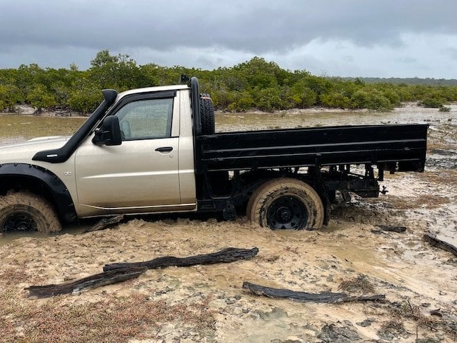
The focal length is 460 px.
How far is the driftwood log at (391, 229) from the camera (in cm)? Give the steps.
Edges: (376, 226), (406, 228)
Actual size ≈ 40.9 cm
Size in pixels = √((406 - 376)² + (228 - 226)²) = 30 px
Depth = focal length · actual size / size in pixels = 460 · 40.9 / 30 = 627.1 cm
